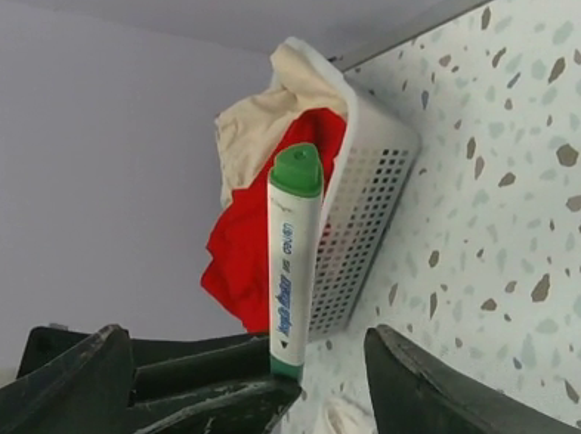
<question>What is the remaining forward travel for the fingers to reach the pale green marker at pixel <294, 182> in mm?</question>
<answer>14</answer>
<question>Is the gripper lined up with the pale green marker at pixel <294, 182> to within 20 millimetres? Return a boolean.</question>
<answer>False</answer>
